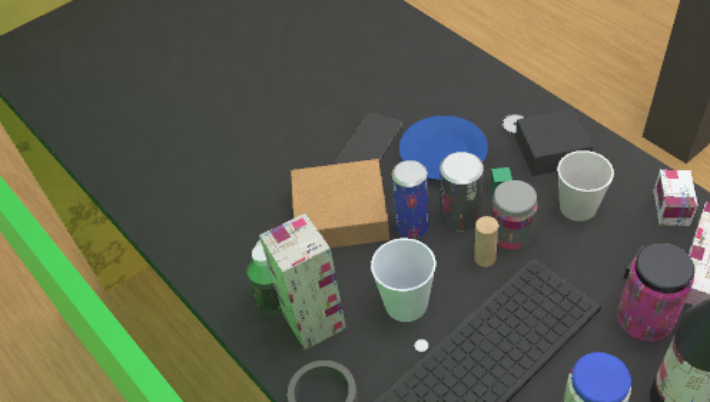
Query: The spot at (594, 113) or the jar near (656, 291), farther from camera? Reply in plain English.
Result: The spot at (594, 113) is deeper.
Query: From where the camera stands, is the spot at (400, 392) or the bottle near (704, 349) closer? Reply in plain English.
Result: The bottle near (704, 349) is closest.
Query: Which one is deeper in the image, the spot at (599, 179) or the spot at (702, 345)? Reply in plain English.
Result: The spot at (599, 179) is deeper.
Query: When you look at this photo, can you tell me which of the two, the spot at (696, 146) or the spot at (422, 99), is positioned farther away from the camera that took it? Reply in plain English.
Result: The spot at (696, 146), by depth.
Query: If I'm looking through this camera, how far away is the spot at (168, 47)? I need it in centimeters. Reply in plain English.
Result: It's roughly 164 centimeters from the lens.
